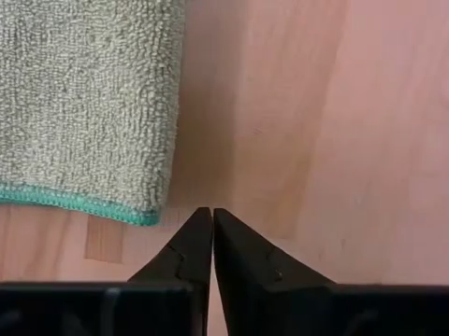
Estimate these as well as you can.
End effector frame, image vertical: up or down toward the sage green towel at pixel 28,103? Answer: up
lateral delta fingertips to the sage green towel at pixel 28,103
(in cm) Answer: left by 7.1 centimeters
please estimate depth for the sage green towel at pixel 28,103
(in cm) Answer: roughly 11.3 centimeters
